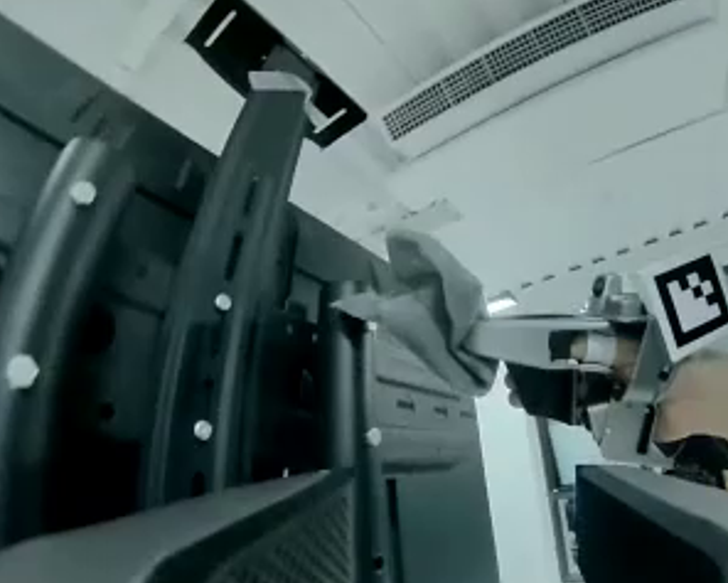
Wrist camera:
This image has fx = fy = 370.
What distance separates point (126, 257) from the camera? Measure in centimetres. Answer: Around 24.4 centimetres
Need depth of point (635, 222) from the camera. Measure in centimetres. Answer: Around 244.0 centimetres
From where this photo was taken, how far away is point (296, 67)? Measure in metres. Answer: Around 0.433 metres
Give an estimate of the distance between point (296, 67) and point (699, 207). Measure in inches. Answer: Around 129.7 inches
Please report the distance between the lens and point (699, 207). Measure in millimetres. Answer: Around 2180 millimetres
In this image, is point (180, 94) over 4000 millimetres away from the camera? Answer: No
